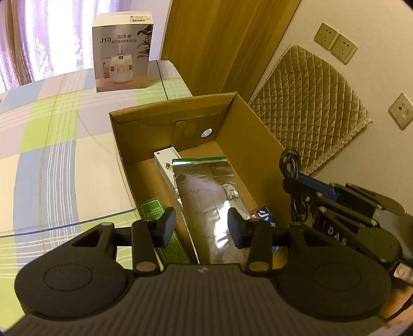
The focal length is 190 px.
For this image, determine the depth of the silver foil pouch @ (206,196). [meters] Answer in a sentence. From the viewpoint of this photo, the silver foil pouch @ (206,196) is 0.238m away.
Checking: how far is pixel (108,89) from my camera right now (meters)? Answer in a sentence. Judging by eye, pixel (108,89) is 0.418m from the camera.
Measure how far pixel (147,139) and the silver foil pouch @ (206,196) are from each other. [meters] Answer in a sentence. The distance of pixel (147,139) from the silver foil pouch @ (206,196) is about 0.138m.
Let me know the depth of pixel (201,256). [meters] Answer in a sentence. Pixel (201,256) has a depth from the camera of 0.209m.
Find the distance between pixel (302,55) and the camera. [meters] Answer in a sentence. The picture puts pixel (302,55) at a depth of 0.560m.
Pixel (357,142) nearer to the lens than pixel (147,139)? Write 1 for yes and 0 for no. 0
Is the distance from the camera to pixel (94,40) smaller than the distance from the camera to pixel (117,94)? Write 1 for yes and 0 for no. 1
